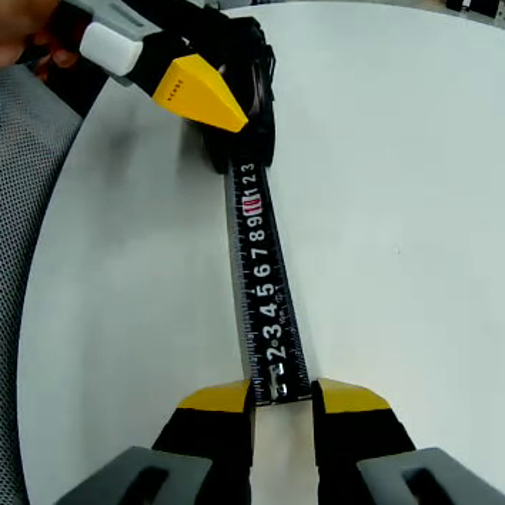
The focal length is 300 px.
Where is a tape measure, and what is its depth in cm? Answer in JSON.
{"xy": [268, 327], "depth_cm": 12.6}
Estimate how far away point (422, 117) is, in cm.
21.8
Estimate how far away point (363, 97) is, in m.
0.233
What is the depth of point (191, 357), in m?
0.134
